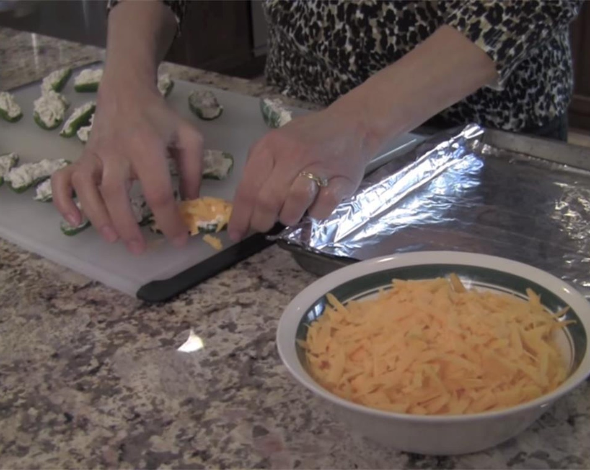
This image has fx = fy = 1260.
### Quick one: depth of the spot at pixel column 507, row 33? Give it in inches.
Roughly 42.3 in.

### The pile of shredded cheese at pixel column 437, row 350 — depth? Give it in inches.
Roughly 32.5 in.

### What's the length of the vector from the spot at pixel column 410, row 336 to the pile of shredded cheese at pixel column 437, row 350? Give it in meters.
Roughly 0.020 m.

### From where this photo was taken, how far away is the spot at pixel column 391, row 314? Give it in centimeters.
Roughly 85.9 cm.

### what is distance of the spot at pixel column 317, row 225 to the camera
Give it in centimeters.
Roughly 105.4 cm.

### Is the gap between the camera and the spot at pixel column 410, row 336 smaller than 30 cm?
No.

